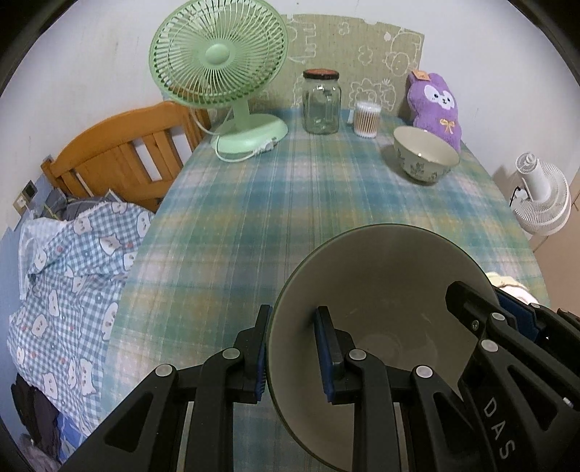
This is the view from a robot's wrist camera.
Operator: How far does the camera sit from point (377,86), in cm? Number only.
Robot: 41.5
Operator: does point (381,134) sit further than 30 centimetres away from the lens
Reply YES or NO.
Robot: YES
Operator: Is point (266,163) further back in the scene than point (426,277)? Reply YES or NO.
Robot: YES
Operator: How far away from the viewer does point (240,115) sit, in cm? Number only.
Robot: 38.8
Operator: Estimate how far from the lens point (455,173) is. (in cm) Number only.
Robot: 35.3
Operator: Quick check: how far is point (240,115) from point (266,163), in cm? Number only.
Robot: 14.1
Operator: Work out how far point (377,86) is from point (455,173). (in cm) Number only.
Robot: 28.7
